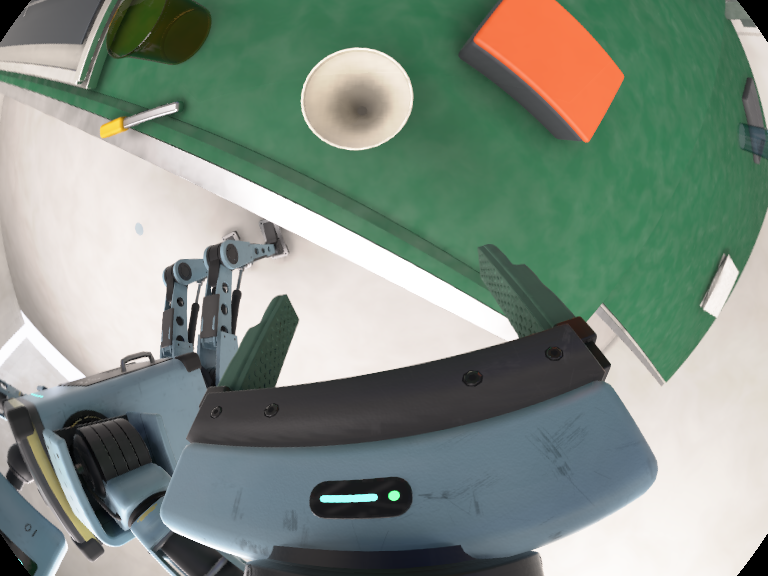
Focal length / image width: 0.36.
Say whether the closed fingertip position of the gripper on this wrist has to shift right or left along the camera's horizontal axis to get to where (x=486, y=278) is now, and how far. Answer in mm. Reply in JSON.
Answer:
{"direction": "right", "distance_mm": 54}

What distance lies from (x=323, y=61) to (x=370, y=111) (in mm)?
94

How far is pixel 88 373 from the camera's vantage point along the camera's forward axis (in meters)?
1.840

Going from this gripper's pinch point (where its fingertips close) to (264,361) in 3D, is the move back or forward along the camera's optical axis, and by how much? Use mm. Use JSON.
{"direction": "back", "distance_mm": 40}

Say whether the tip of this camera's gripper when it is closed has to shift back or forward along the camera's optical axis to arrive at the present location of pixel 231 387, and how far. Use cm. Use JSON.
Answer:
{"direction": "back", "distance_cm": 6.2}

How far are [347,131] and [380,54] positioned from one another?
0.076 m

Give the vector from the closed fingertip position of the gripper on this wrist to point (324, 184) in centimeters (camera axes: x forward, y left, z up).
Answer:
(13.7, 6.6, 11.5)

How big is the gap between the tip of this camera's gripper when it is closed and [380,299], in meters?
1.220

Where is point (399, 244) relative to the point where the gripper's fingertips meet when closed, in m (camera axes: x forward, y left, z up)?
(0.178, -0.020, 0.051)

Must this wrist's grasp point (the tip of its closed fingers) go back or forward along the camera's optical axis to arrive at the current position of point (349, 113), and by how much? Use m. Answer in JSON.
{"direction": "forward", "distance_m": 0.082}

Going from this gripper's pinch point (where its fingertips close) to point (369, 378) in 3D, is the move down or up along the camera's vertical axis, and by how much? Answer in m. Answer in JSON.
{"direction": "down", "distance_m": 0.024}

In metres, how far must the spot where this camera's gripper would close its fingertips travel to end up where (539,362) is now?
0.107

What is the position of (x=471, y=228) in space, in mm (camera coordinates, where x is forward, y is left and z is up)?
(321, -108, 73)

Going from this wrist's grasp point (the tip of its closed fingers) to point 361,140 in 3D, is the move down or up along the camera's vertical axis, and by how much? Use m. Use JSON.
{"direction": "up", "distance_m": 0.120}

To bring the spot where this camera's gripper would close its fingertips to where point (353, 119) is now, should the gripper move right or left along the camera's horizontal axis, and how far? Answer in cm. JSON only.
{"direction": "left", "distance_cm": 2.9}

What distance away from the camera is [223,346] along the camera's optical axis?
63.6 centimetres

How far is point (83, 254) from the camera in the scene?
1.135 meters

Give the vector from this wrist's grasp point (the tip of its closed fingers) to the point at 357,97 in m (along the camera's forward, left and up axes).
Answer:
(0.074, 0.026, 0.188)

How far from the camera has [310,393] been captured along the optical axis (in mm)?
65

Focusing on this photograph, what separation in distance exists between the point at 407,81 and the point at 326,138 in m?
0.078
